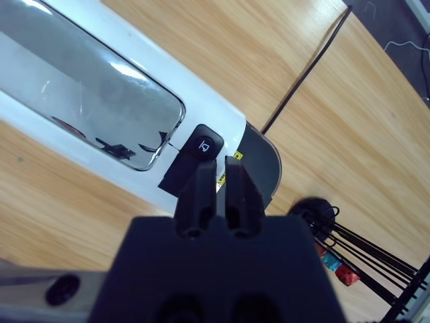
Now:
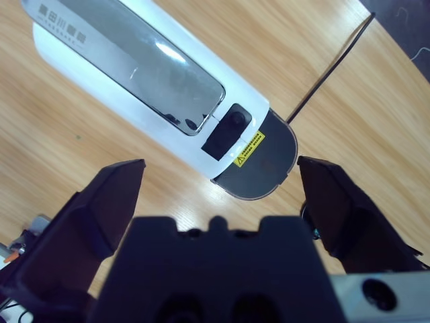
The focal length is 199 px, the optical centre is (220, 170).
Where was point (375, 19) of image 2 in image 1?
[352, 12]
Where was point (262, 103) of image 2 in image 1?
[236, 119]
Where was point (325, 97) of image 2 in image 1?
[304, 99]
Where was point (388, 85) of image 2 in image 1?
[367, 83]
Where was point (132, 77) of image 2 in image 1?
[44, 94]
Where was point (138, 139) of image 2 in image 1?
hidden
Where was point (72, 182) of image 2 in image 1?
[18, 212]
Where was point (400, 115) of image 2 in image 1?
[380, 114]
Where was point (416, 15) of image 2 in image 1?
[384, 9]
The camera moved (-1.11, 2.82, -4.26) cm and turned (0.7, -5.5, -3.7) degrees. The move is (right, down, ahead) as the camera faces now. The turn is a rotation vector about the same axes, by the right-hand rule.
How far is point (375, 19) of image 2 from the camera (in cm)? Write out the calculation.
Match in image 1: (352, 12)
Lens distortion: too large to triangulate
Estimated depth ~ 36.9 cm
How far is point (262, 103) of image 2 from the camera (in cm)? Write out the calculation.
Match in image 1: (236, 119)
Lens distortion: small
With the camera's turn undone = (236, 119) rotated by (-0.7, 5.5, 3.7) degrees = (259, 123)
Parallax in y = 123 - 103 = 20 px
Pixels from centre = 123 - 170 = -47 px
Depth = (focal length * move down - pixels from centre * move ahead) / parallax = (199 * 2.82 - (-47) * (-4.26)) / 20 = (561.18 - 200.22) / 20 = 360.96 / 20 = 18.0 cm
